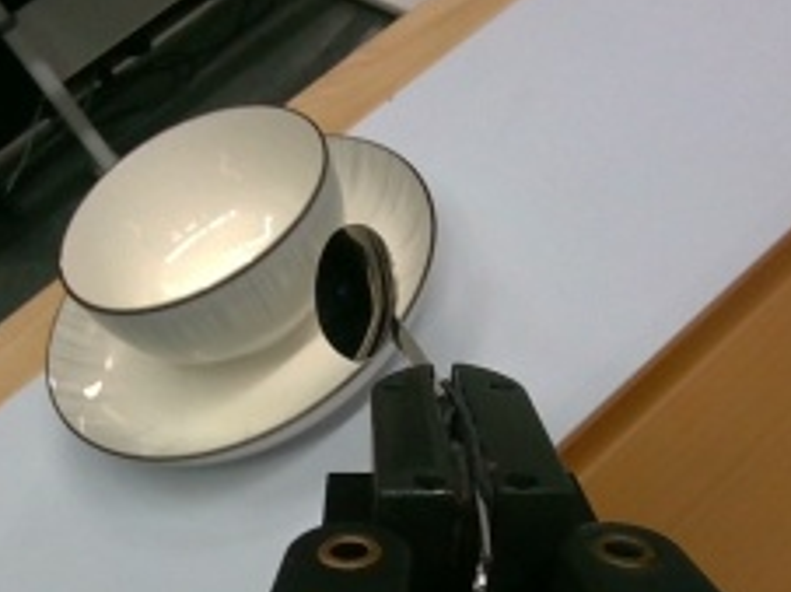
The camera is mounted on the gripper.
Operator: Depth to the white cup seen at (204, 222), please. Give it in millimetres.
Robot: 340 mm.
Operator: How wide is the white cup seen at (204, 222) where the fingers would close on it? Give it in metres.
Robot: 0.109 m.
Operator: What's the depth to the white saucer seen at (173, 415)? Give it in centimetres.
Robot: 31.9 cm.
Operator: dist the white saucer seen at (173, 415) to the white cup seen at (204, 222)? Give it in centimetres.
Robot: 8.9 cm.
